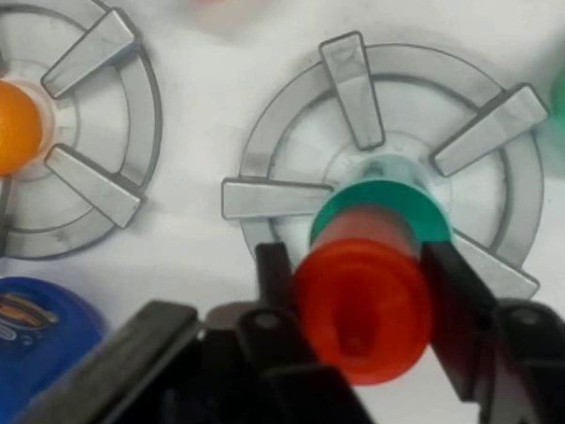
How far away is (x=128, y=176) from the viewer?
0.317m

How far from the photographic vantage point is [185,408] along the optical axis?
4.17 inches

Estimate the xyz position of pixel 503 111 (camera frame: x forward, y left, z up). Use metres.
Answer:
(0.289, -0.091, 0.041)

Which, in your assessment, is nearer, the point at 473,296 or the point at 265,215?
the point at 473,296

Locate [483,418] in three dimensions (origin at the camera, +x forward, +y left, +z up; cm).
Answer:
(10.2, -2.9, -3.0)

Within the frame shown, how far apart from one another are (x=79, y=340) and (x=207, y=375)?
0.212 metres

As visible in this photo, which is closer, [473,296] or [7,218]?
[473,296]

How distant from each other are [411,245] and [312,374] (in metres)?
0.083

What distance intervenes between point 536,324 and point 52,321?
0.228 m

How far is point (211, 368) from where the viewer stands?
112 millimetres

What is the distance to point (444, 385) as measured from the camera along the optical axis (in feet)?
0.427

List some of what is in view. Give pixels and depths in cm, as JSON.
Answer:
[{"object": "white toy-kitchen bench", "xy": [204, 134], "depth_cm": 32.2}]

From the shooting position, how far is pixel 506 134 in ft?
0.952

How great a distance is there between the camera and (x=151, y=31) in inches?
12.50

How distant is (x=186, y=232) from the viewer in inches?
12.92

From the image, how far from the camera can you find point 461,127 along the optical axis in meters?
0.309

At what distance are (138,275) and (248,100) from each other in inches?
3.96

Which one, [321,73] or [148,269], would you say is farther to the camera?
[148,269]
